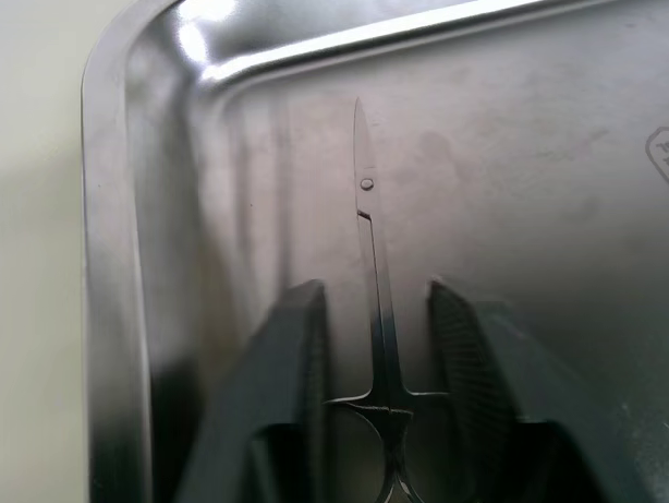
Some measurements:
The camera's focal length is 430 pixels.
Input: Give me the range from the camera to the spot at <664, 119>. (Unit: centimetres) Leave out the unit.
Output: 12
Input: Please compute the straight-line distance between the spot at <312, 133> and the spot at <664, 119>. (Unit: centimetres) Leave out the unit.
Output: 10
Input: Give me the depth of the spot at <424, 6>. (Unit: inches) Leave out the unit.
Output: 6
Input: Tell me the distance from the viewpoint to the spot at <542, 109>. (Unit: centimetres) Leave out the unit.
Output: 13
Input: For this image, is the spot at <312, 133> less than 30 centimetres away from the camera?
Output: Yes
